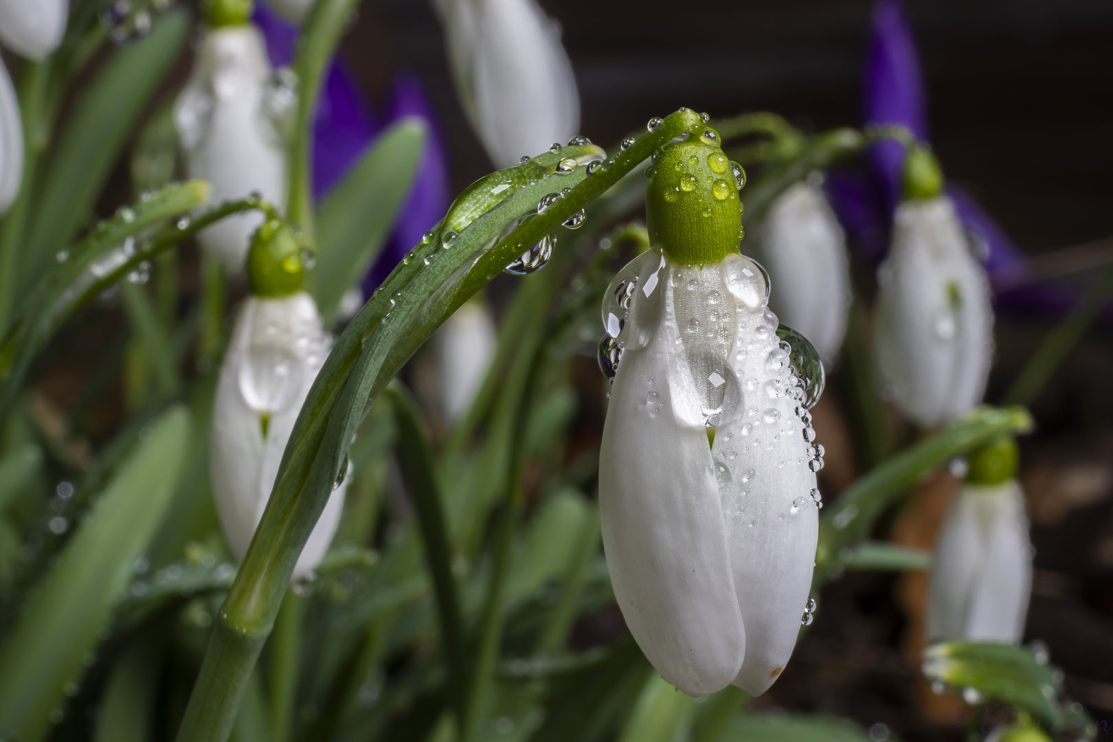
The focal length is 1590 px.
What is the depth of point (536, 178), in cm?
7.0
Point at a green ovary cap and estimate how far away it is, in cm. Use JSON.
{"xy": [694, 200], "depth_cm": 6.6}
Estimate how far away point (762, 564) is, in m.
0.066
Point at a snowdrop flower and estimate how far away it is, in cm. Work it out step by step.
Location: (705, 441)
Edges: (683, 143), (723, 686)
Span in the image = √((723 − 683)² + (686 − 143)²) = 544 px
Physical span ≈ 2.3 cm
Depth = focal length × physical span ÷ span in the image = 1590 × 2.3 ÷ 544 = 6.7 cm
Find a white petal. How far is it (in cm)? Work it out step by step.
Location: (666, 526)
Edges: (635, 296), (696, 693)
Span in the image = √((696 − 635)² + (693 − 296)²) = 402 px
Physical span ≈ 1.7 cm
Depth = focal length × physical span ÷ span in the image = 1590 × 1.7 ÷ 402 = 6.7 cm
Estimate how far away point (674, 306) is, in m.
0.067
